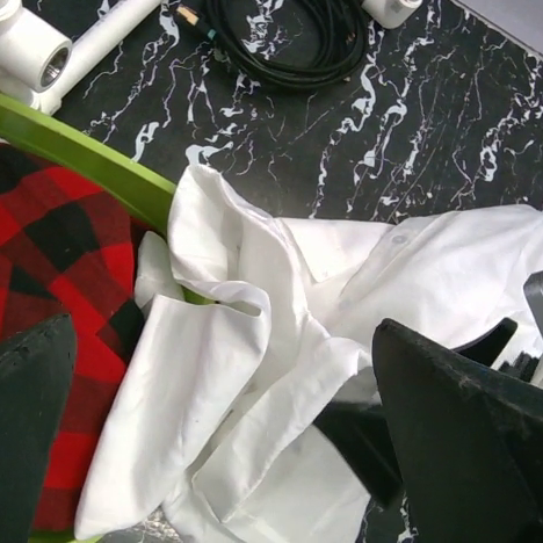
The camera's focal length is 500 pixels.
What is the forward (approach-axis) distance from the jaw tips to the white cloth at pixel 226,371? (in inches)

I'd say 2.2 in.

